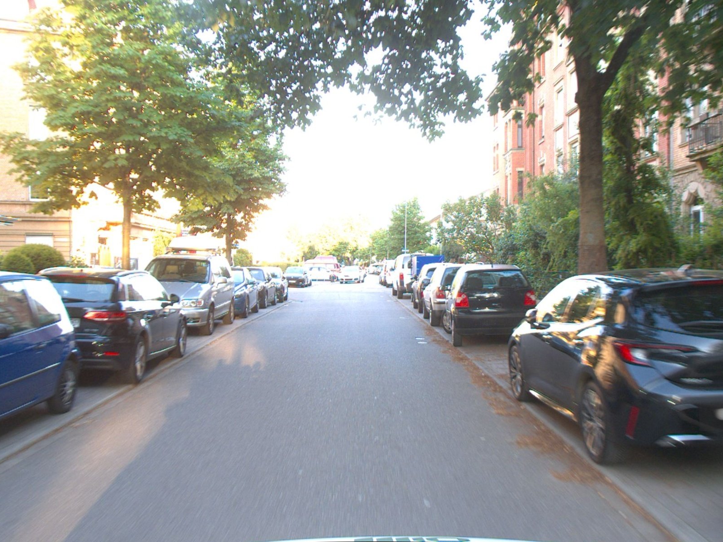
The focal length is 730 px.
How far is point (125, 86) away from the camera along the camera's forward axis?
15109 mm

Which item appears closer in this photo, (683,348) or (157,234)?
(683,348)

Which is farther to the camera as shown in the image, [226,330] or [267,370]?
[226,330]

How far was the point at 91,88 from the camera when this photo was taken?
1692 cm

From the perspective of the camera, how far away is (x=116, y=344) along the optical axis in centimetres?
910

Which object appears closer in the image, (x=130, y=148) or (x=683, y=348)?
(x=683, y=348)

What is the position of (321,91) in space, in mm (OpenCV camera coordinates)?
(-727, -3107, 13240)

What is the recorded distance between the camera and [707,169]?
1935cm

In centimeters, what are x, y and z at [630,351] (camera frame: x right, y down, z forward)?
(198, 56, 534)

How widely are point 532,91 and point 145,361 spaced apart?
7.85 metres

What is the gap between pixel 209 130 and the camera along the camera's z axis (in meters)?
17.4

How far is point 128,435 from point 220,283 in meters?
9.88

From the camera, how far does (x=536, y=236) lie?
75.2ft

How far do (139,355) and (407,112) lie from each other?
19.9 ft

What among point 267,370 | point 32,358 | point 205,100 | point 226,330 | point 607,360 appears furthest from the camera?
point 226,330

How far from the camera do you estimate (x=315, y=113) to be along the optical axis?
545 inches

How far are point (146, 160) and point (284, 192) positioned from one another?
1567cm

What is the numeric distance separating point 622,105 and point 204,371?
966cm

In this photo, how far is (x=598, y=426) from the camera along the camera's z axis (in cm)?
575

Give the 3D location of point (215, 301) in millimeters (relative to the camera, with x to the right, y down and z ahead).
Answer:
(-3220, 651, 16157)

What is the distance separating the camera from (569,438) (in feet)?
21.6

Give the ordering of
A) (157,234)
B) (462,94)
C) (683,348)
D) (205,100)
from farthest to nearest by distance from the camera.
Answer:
1. (157,234)
2. (205,100)
3. (462,94)
4. (683,348)

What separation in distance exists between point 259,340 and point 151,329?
4.97 m
